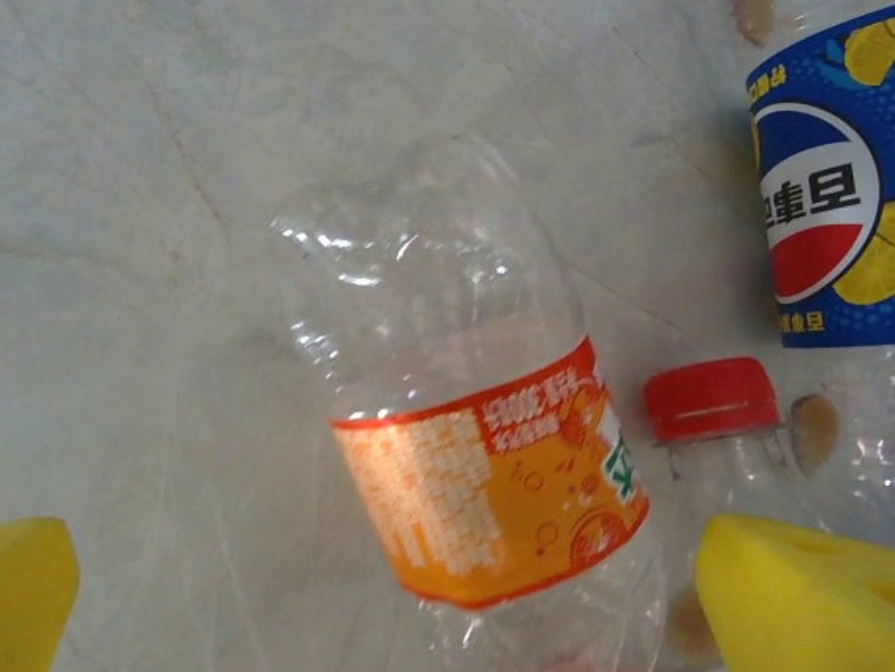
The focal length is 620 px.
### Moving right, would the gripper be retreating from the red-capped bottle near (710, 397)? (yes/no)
No

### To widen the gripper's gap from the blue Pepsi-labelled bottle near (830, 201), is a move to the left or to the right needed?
Left

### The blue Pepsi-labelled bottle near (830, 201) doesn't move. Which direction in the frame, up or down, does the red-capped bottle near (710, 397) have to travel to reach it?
Up

